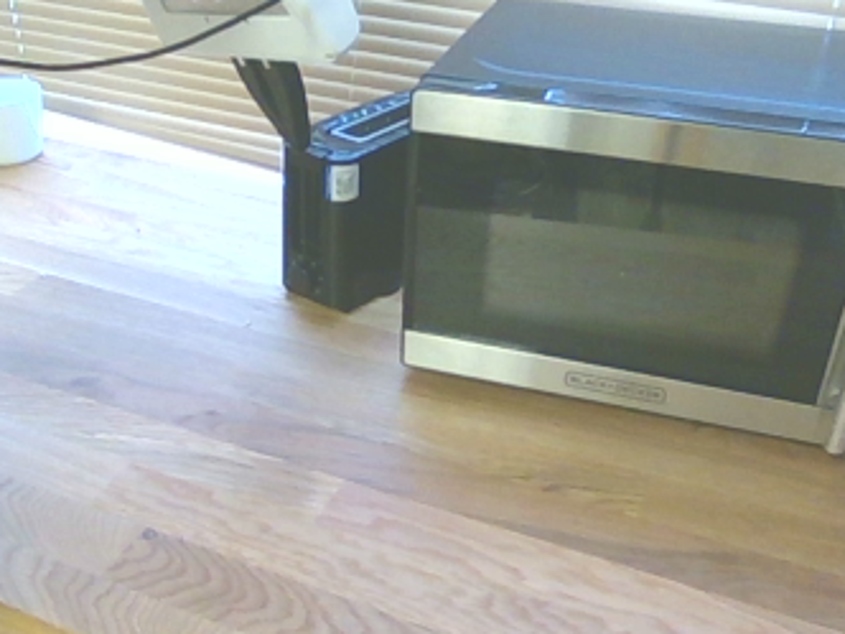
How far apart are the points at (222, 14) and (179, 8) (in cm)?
4.9
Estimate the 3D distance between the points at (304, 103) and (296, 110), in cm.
1.0
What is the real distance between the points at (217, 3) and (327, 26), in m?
0.107
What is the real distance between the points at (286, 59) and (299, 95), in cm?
3.9
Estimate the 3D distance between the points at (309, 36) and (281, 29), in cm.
2.6
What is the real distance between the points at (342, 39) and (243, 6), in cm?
8.5
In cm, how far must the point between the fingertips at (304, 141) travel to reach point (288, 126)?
2.7
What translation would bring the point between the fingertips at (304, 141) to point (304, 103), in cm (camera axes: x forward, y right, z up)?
-3.4, 0.2, 2.5
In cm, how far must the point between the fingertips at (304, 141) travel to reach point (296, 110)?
4.3
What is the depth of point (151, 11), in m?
0.806
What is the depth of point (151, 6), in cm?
80.1
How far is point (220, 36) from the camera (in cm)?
77.4
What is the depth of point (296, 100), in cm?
80.1
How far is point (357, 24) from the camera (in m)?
0.713
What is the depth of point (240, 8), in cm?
73.8
